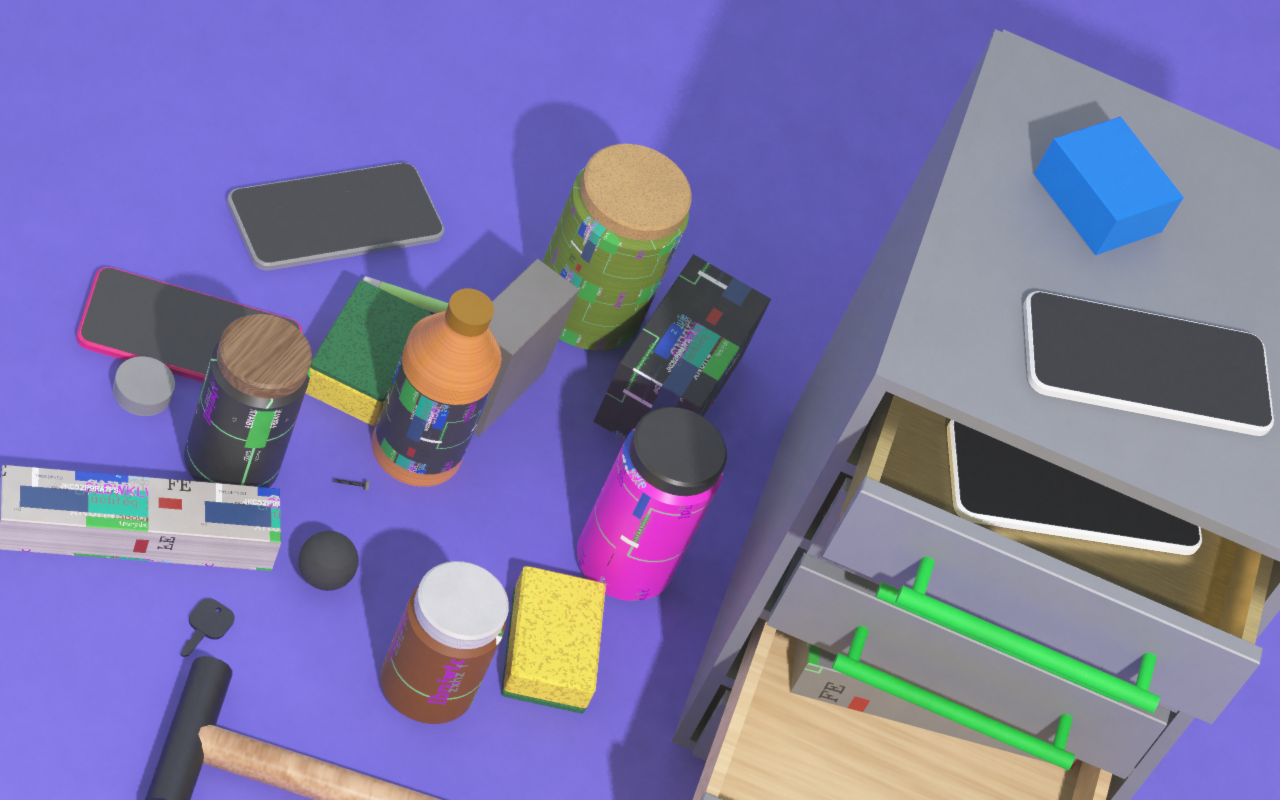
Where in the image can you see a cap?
(143, 386)

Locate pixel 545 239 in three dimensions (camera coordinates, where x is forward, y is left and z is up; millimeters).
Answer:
(2458, 70, 118)

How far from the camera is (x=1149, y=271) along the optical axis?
201.5 cm

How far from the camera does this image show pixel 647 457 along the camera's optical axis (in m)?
2.180

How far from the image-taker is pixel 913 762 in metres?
2.155

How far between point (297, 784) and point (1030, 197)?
58.9cm

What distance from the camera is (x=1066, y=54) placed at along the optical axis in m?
2.729

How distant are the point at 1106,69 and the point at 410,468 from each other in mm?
772

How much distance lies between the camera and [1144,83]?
2735 millimetres

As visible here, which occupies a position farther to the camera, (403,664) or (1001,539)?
(403,664)

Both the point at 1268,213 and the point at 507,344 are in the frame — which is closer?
the point at 1268,213

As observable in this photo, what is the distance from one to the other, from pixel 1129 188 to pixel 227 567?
650mm

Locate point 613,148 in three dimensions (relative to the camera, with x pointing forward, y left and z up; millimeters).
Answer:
(2333, 19, 176)

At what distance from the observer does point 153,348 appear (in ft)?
7.517

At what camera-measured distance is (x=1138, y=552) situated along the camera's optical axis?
1987 mm

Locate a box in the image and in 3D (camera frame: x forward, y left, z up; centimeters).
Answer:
[139,518], at (217.3, 32.6, -7.7)

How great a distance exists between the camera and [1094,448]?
1919 millimetres

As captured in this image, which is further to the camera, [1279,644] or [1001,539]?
[1279,644]

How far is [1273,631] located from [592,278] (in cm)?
56.3
